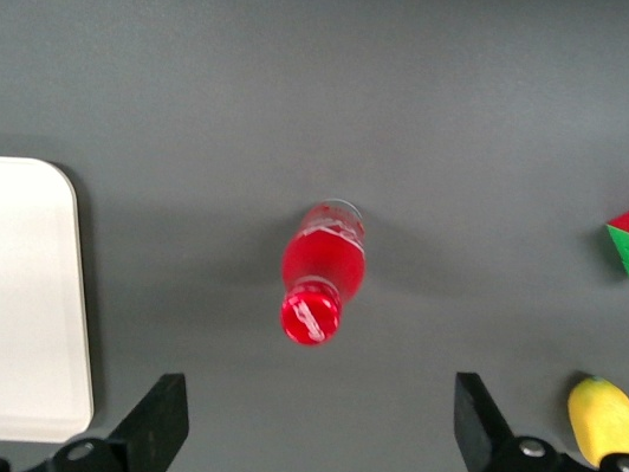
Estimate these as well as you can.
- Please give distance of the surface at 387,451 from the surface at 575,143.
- About 12.9 inches.
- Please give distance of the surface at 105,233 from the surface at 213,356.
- About 5.7 inches.
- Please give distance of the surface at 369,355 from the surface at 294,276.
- About 7.8 inches.
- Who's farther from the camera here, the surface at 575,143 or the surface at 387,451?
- The surface at 387,451.
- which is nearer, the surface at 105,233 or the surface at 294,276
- The surface at 294,276.
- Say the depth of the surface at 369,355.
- About 16.3 inches.
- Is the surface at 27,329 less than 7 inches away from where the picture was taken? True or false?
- False.
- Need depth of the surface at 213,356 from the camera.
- About 16.8 inches.
